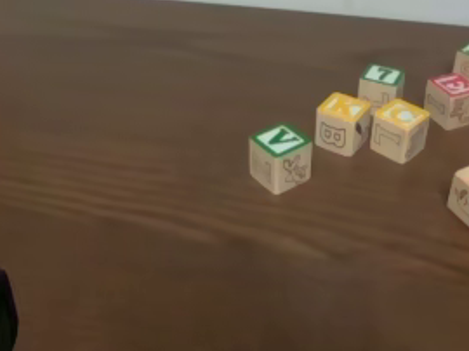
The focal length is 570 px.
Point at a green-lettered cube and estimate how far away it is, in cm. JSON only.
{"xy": [280, 150], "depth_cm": 35.6}
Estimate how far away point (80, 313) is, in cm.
28.5
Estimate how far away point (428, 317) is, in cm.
28.8
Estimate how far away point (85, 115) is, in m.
0.441
